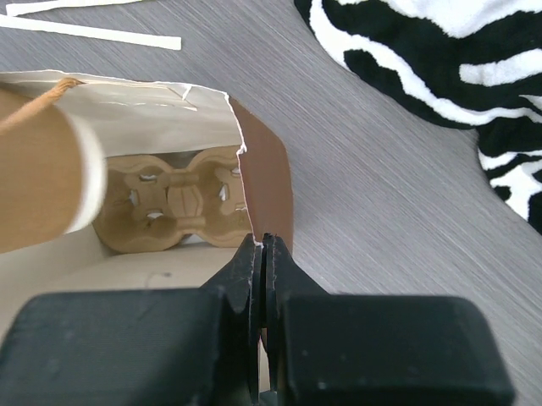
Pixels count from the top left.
Input: What depth does the camera see the surface at (521, 211) at, in inches? No need to be exact. Write numbers in words.
Output: sixteen inches
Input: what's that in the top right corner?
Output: It's a black-and-white fabric with a zebra-like pattern.
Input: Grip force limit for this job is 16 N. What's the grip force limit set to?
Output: The grip force limit is 16 N.
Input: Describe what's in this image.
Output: A wrist or gripper camera looks down at an open cardboard box with a tan molded piece inside, on a grey wood-grain surface with a black-and-white patterned cloth and white strips nearby, and dark gripper jaws in front.
Input: Quick one: how much further out is the surface at (318, 160) than the point at (170, 212), in inches? No need to be exact. Write numbers in words.
Output: two inches
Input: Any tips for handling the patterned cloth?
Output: Pinch a fold or an edge of it, since it's soft and will bunch up rather than hold its shape.
